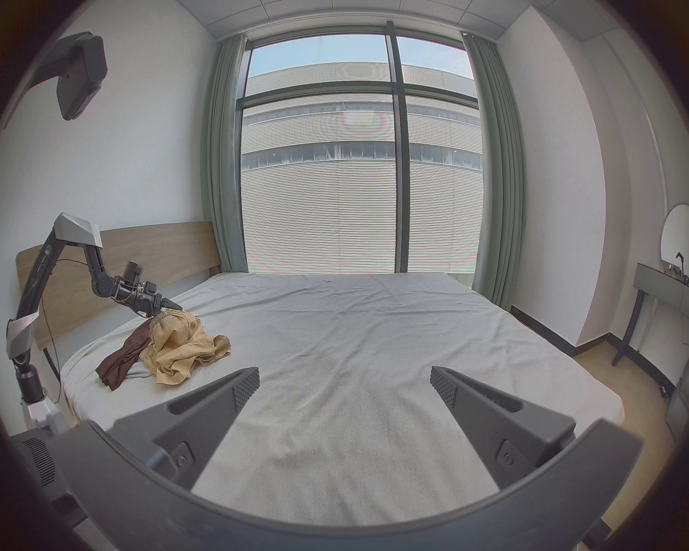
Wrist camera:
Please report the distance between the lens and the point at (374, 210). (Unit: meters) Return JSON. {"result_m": 1.50}
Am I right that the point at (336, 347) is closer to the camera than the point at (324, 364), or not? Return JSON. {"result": false}
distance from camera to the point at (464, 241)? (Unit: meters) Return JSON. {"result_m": 1.42}
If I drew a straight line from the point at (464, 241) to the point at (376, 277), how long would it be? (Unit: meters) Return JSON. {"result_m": 0.86}
